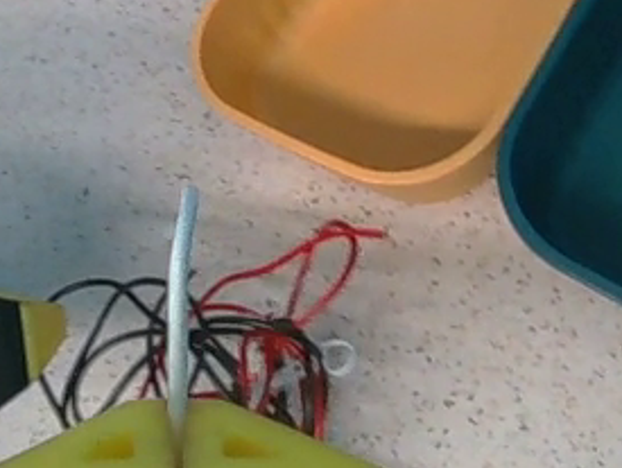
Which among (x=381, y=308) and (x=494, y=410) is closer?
(x=494, y=410)

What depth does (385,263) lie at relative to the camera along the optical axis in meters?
0.45

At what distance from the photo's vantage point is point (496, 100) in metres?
0.45

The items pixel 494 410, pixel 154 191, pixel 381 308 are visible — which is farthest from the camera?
pixel 154 191

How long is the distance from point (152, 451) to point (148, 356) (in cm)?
37.9

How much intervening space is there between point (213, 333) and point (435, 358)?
105 mm

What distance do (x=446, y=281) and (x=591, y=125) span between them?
0.10 meters

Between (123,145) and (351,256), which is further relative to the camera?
(123,145)

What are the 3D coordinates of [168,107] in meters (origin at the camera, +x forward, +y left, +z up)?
(0.511, 0.083, 0.074)

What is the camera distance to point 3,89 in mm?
555

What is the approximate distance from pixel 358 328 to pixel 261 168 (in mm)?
102

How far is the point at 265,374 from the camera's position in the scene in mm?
433

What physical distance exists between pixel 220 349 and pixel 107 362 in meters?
0.07

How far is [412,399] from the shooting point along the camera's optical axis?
0.42 m

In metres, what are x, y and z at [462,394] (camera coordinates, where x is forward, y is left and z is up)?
(0.418, -0.065, -0.069)

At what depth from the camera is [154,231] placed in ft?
1.60

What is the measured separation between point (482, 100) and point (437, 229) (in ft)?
0.23

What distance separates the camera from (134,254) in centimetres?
48.7

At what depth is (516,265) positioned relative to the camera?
428mm

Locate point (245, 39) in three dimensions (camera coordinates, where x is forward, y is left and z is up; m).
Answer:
(0.471, 0.035, 0.105)

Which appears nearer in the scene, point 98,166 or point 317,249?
point 317,249

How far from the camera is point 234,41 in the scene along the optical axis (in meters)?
0.46

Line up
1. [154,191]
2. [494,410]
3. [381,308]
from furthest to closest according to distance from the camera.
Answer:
[154,191] > [381,308] > [494,410]
